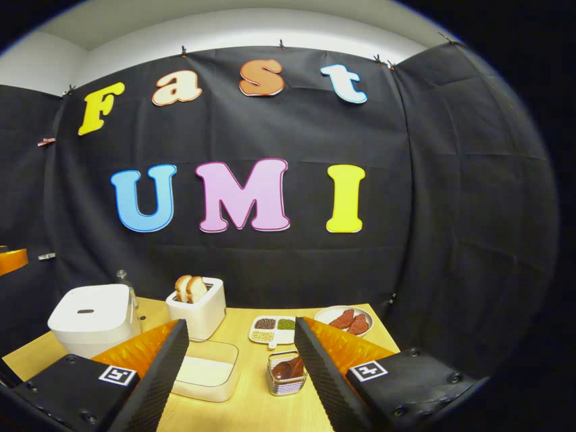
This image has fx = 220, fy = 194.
> What's the depth of the white toaster at pixel [197, 306] in this frame (inches)? A rough figure will do.
about 20 in
> Tell me how far into the scene the cooker at pixel [93, 319] sits, measured from the camera. In inches, please. A rough figure will do.
about 12 in
> How much larger is the depth of the surface at [134, 226] than that of the surface at [198, 304] (inches)? A rough figure will do.
about 9 in
> Work out how far the surface at [109, 312] is from the camera's viewpoint. In inches, please. A rough figure will do.
about 13 in
> Which is nearer in depth, the surface at [223, 347] or the surface at [230, 191]?
the surface at [223, 347]
> Distance of the surface at [207, 179] from the lens (inches)? A rough figure will do.
about 30 in
